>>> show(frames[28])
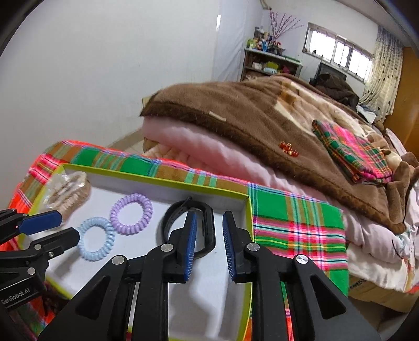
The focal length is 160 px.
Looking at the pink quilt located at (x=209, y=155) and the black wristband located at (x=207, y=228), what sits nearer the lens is the black wristband.
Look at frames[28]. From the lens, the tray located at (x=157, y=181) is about 0.173m away.
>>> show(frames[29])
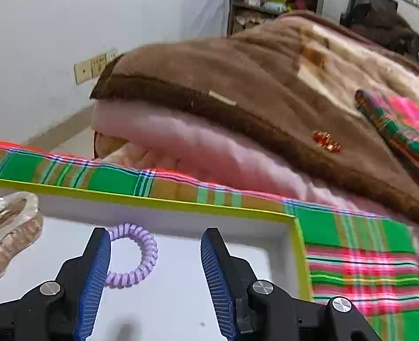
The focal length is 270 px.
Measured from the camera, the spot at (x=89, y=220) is 0.210m away.
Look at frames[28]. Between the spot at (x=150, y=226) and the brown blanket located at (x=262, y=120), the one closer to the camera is the spot at (x=150, y=226).
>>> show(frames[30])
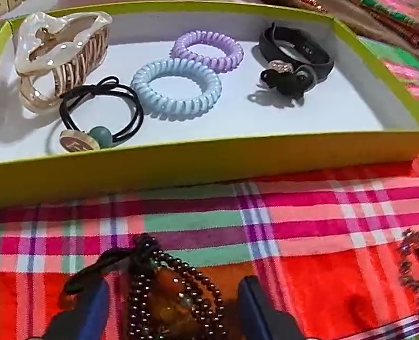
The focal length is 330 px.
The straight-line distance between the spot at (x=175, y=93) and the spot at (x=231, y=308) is 0.132m.
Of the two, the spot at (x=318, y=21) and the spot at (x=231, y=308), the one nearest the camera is the spot at (x=231, y=308).
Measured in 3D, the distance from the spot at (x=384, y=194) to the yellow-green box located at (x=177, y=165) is 0.127m.
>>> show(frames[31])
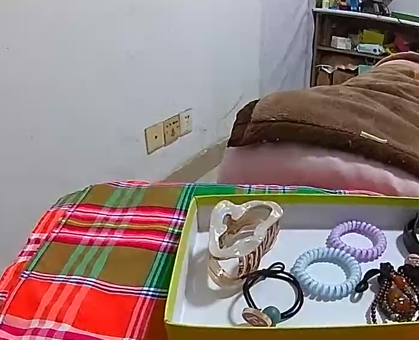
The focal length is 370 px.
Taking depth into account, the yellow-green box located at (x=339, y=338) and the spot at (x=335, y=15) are 2.354m apart.
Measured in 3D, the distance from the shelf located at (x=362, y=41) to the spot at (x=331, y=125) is 1.992m.
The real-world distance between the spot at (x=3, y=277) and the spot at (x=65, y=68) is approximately 0.734m.
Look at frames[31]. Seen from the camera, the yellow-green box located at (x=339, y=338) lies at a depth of 0.193m.
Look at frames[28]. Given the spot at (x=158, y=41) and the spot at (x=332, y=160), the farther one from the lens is the spot at (x=158, y=41).
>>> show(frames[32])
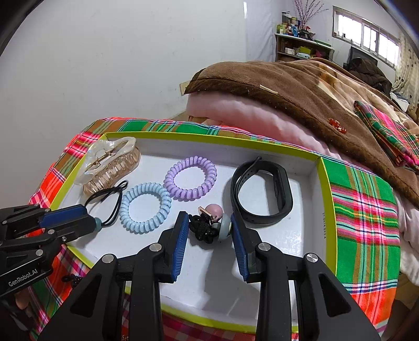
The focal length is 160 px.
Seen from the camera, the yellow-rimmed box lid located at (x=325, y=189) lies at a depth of 0.114m.
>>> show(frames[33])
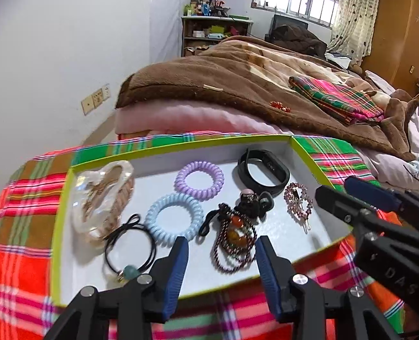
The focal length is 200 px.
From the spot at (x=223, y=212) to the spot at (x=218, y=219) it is 0.008m.
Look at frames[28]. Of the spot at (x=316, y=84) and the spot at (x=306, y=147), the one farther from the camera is the spot at (x=316, y=84).
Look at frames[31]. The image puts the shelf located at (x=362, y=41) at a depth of 2.172m.
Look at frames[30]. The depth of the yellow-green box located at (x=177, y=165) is 0.139m.
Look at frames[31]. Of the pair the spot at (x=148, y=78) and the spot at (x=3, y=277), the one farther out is the spot at (x=148, y=78).
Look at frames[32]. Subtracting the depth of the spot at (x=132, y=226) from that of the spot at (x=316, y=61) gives 0.460m.
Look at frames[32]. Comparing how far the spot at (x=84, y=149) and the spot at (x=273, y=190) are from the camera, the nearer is the spot at (x=273, y=190).
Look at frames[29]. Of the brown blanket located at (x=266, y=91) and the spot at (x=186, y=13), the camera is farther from the spot at (x=186, y=13).
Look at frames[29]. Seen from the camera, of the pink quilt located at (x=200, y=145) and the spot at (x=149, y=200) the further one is the pink quilt located at (x=200, y=145).
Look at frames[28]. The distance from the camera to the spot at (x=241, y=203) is 0.171m.
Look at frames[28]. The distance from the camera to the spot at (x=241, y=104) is 0.371m.
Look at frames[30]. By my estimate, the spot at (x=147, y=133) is 0.172m from the camera.
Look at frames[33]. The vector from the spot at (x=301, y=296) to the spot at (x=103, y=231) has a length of 0.157m.
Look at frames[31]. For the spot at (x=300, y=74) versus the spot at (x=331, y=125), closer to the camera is the spot at (x=331, y=125).
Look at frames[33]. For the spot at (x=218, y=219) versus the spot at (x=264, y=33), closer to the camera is the spot at (x=218, y=219).
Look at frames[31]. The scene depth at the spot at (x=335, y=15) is 2.142m.
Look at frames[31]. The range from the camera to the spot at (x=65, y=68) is 0.907m.
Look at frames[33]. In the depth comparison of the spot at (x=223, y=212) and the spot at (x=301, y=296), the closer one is the spot at (x=301, y=296).
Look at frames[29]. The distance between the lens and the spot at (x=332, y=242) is 0.229m.
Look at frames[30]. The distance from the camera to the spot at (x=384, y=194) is 0.176m.
